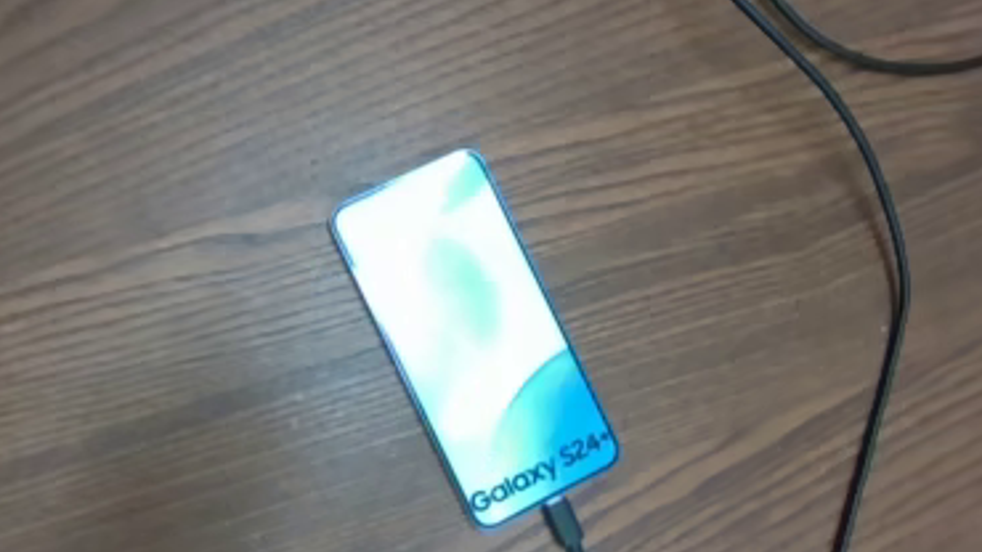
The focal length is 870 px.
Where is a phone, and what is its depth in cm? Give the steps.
Position in the image: (428, 240)
Endpoints: (398, 176), (550, 498)
Apparent span = √((550 - 398)² + (498 - 176)²) = 356 px
Physical span ≈ 15.8 cm
Distance from the camera = focal length · physical span / apparent span = 870 · 15.8 / 356 = 38.6 cm
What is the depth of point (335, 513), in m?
0.378
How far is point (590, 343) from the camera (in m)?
0.400
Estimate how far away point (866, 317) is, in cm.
42.3
